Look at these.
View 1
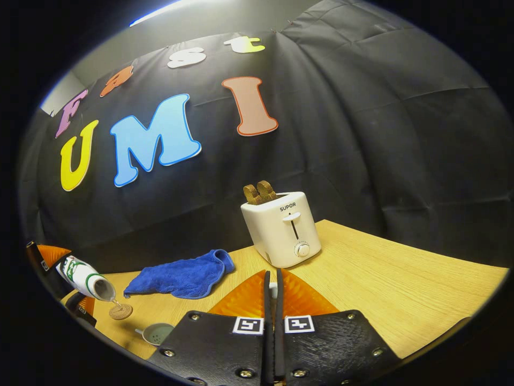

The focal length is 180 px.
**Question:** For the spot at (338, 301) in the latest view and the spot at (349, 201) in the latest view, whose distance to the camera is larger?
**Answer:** spot at (349, 201) in the latest view

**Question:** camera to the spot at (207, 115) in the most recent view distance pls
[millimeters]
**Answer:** 565

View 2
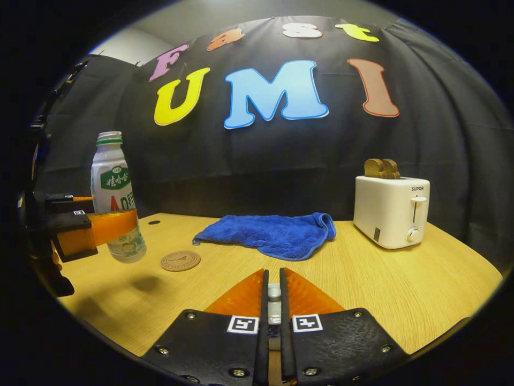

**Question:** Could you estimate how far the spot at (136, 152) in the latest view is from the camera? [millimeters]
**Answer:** 664

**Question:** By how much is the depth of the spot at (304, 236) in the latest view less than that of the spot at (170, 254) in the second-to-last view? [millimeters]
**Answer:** 145

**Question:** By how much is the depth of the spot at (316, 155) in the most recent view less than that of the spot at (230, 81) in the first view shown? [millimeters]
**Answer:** 79

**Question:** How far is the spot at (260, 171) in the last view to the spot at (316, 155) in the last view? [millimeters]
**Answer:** 198

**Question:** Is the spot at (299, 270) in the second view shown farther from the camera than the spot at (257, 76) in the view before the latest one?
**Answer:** no

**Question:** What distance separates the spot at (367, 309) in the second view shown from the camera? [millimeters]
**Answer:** 124

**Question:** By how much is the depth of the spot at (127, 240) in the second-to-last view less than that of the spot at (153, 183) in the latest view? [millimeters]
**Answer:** 204

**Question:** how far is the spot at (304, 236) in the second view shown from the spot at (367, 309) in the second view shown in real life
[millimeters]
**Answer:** 254

